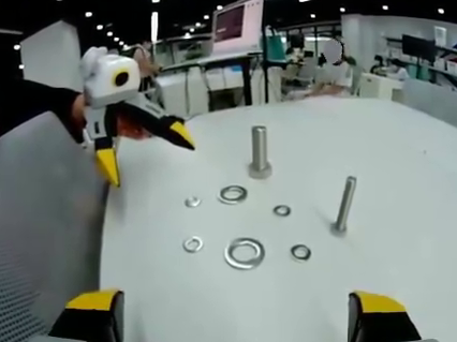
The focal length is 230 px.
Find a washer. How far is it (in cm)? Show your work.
Pixel: (244, 241)
Opposite edges: (224, 254), (264, 254)
Size in pixels = 264 - 224 = 40 px
Real size ≈ 3.6 cm
Depth = focal length × real size / size in pixels = 230 × 3.6 / 40 = 20.7 cm
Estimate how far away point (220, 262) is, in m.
0.194
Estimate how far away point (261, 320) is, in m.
0.145
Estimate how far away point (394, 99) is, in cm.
279.7
